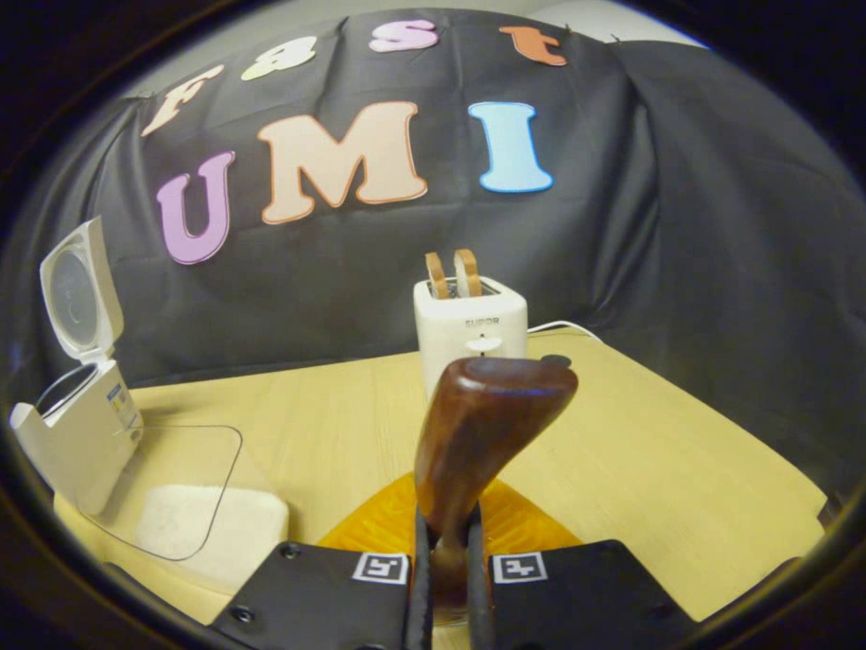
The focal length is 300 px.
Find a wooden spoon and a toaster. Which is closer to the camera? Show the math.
Wooden spoon: pixel (479, 435), depth ≈ 6.9 cm
Toaster: pixel (470, 331), depth ≈ 29.4 cm
Depths: 6.9 < 29.4
Closer to the camera: wooden spoon
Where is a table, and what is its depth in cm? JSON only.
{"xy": [678, 473], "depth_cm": 22.1}
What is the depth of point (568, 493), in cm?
23.4
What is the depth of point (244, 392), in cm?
44.1
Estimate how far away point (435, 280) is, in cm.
35.7
